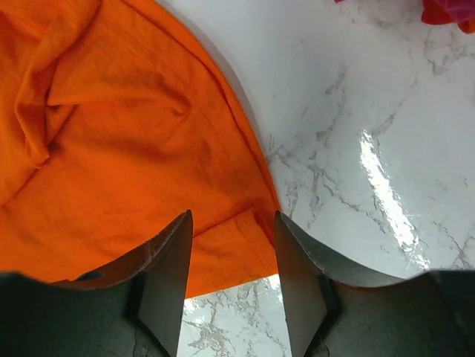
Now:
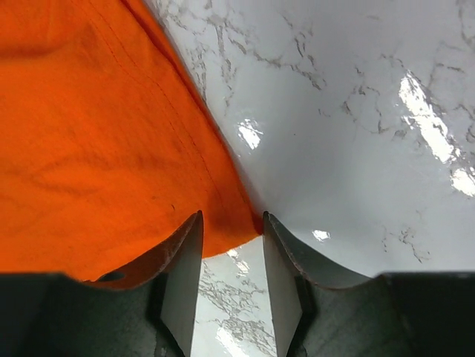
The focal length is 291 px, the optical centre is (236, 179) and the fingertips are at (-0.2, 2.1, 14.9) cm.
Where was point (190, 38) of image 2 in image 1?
[290, 174]
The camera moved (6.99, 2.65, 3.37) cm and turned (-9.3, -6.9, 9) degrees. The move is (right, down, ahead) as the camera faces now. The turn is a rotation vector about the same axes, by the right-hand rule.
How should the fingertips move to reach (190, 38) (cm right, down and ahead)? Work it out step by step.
Match in image 1: (290, 174)
Lens distortion: small
With the camera's turn undone = (290, 174) rotated by (9.3, 6.9, -9) degrees = (323, 114)
Shift in x = 323 - 190 = 133 px
Pixels from centre = 323 - 236 = 87 px
Depth = (focal length · move right - pixels from centre · move ahead) / shift = (291 · 6.99 - 87 · 3.37) / 133 = (2034.09 - 293.19) / 133 = 1740.9 / 133 = 13.1 cm
Right of the camera = (x - centre x) · depth / focal length = (190 - 236) · 13.1 / 291 = -2.1 cm
Down from the camera = (y - centre y) · depth / focal length = (38 - 179) · 13.1 / 291 = -6.3 cm
From the fingertips = (right, down, depth) - fingertips = (-2.1, -6.3, 13.1) - (-0.2, 2.1, 14.9) = (-1.9, -8.4, -1.8) cm
If I closed now, would that point be between the fingertips? no
